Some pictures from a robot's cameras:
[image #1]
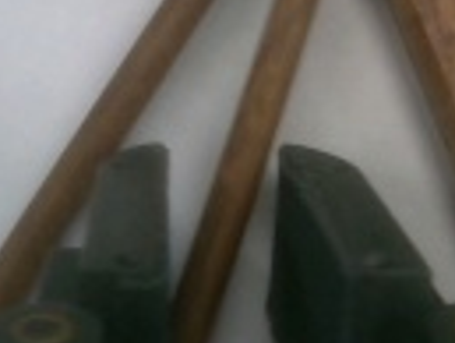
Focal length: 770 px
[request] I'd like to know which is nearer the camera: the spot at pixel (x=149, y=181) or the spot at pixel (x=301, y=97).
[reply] The spot at pixel (x=149, y=181)
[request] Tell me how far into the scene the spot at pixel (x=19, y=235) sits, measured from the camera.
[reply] 11.4cm
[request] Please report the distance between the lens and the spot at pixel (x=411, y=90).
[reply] 11.7cm
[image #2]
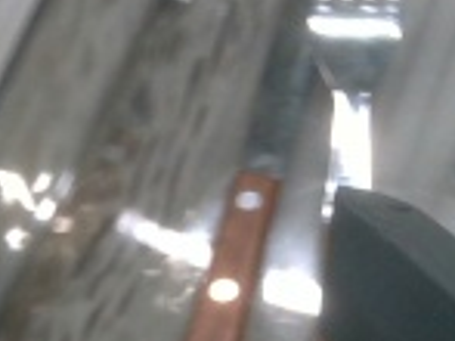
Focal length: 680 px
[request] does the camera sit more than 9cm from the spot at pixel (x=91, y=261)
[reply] Yes
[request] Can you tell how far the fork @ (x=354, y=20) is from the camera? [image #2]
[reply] 22.9cm
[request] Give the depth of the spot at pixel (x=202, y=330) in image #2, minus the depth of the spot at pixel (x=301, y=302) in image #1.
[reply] 10.0cm
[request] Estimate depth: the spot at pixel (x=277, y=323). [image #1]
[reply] 10.9cm
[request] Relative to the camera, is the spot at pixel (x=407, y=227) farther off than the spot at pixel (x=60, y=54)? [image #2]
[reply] No
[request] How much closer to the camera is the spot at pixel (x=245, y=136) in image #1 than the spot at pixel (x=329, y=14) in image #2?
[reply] 13.1cm
